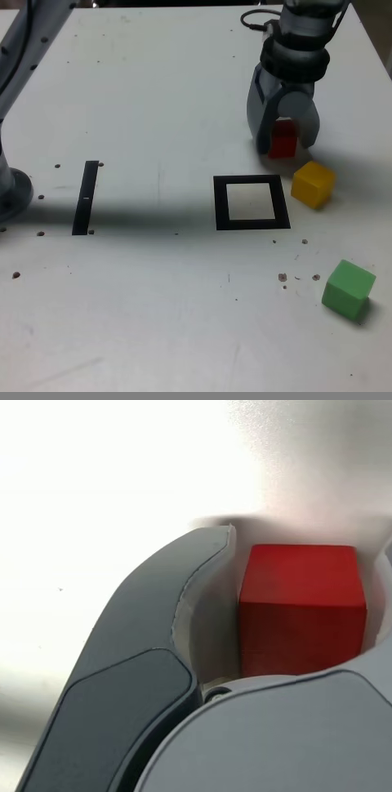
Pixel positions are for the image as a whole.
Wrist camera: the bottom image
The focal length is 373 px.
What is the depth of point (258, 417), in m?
0.126
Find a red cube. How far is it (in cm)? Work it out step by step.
Pixel: (301, 605)
Edge pixels: (239, 610), (365, 610)
Apparent span = 365 - 239 = 126 px
True span: about 3.9 cm
Depth = focal length * true span / apparent span = 373 * 3.9 / 126 = 11.5 cm
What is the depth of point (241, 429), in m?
0.129
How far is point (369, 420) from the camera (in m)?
0.121
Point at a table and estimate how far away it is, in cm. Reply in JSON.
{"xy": [73, 459], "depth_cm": 14.5}
